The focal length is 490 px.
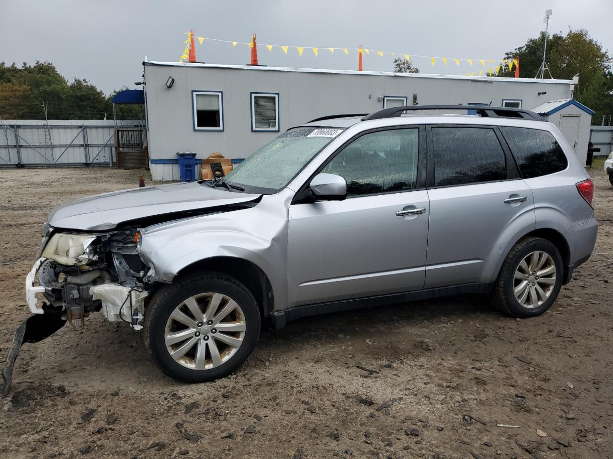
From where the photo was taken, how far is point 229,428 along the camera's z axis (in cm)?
292

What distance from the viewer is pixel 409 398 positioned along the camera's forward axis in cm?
324

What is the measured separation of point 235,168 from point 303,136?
2.60ft

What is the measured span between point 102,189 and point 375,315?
41.1ft

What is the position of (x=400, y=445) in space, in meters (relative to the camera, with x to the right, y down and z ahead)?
(0.53, 1.21, 2.76)

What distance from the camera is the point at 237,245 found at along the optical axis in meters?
3.33

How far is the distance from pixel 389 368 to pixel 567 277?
2.28m

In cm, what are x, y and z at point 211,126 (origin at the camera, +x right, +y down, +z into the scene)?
(-319, -345, 1656)

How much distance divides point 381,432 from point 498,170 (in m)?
2.60

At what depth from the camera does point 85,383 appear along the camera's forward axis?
136 inches

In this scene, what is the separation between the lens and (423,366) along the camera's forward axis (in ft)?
12.1

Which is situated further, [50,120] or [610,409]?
[50,120]

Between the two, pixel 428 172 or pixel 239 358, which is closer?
pixel 239 358

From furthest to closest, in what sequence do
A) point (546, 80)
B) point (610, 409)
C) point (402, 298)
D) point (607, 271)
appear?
point (546, 80)
point (607, 271)
point (402, 298)
point (610, 409)

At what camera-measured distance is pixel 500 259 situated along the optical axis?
434cm

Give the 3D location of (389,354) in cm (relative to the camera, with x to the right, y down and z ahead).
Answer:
(66, 98, 389)

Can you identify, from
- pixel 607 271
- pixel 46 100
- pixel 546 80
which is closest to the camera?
pixel 607 271

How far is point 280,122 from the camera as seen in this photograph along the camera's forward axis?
17312mm

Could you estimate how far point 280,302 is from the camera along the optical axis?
11.8 feet

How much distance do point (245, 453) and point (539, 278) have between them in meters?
3.21

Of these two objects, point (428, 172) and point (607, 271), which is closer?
point (428, 172)

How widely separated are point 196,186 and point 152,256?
4.32ft

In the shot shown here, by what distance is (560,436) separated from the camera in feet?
9.36
